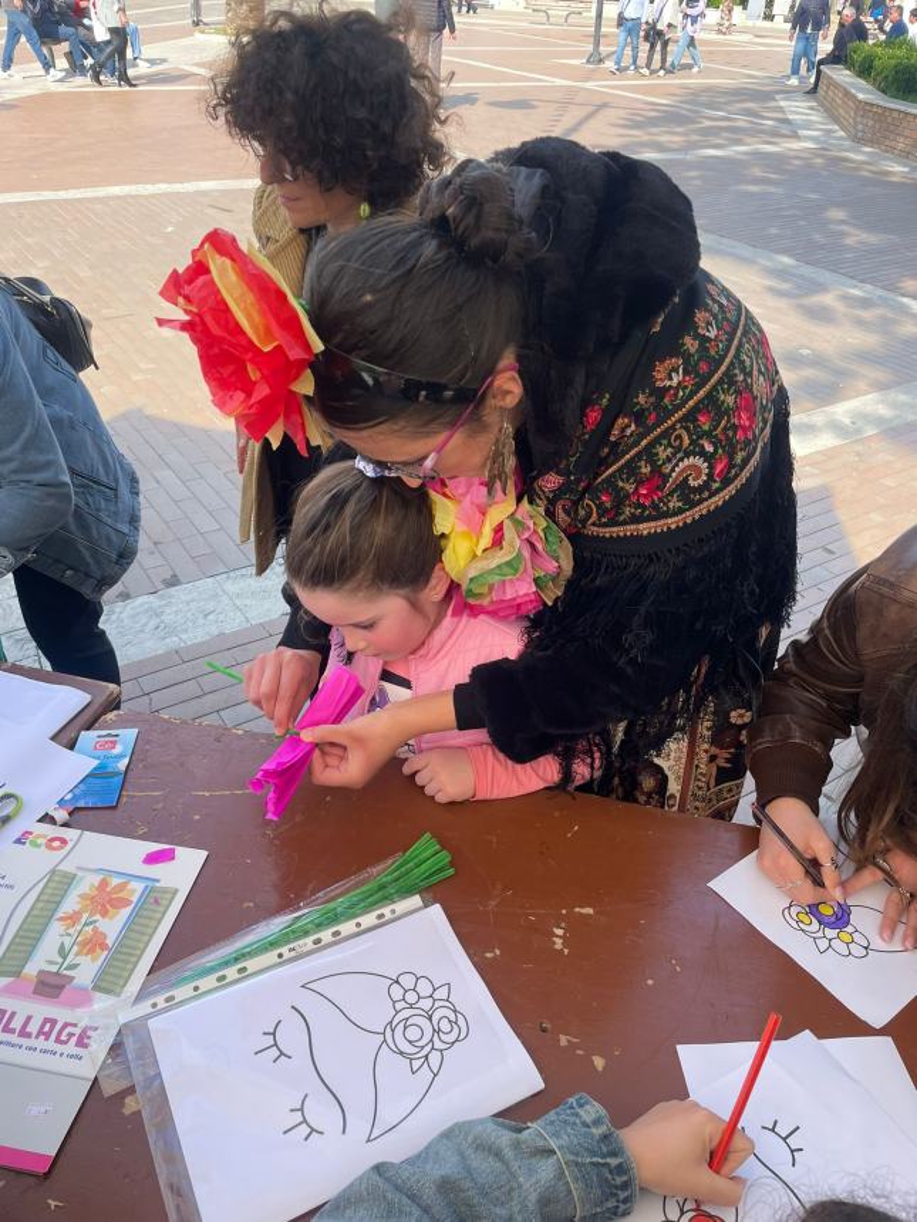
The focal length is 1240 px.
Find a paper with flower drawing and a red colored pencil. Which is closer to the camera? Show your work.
Paper with flower drawing: at (830, 941), depth ≈ 129.1 cm
Red colored pencil: at (745, 1093), depth ≈ 107.2 cm
Compare the depths: 107.2 < 129.1
Answer: red colored pencil
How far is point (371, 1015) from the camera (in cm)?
119.3
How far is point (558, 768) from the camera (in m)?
1.447
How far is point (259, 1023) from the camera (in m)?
1.182
